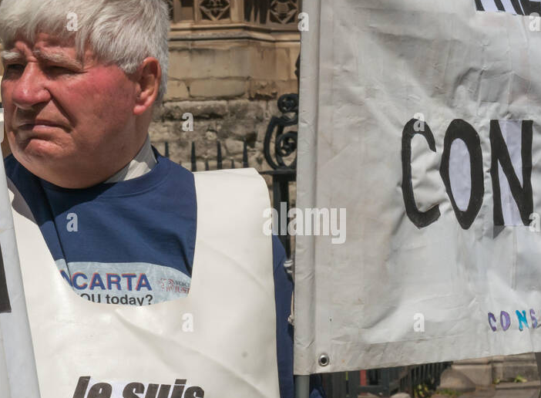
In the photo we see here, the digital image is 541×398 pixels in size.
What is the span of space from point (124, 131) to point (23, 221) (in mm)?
254

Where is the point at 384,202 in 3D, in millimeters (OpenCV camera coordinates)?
(209, 6, 2490)

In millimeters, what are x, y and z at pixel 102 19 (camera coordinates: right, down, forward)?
(-305, -326, 2498)

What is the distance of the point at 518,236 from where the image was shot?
9.12 ft

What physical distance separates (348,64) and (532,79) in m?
0.58

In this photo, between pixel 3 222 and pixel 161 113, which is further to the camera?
pixel 161 113

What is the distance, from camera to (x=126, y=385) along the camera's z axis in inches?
93.7

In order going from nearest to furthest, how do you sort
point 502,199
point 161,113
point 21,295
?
point 21,295, point 502,199, point 161,113

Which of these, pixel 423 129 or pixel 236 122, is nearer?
pixel 423 129

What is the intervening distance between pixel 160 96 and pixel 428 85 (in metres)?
0.52

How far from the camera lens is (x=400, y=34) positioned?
253 cm

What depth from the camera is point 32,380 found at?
220cm

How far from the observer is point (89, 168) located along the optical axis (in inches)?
100

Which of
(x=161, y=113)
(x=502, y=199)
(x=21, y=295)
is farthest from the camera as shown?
(x=161, y=113)

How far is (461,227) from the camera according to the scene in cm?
265

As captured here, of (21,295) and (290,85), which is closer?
(21,295)

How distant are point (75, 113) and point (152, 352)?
0.46 meters

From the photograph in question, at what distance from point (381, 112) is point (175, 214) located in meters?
0.44

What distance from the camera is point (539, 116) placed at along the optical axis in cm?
286

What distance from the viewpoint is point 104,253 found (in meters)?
2.52

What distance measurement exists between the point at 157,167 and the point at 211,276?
277mm

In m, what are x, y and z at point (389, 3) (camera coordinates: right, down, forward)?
(0.22, -0.36, 2.51)

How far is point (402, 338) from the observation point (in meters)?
2.51
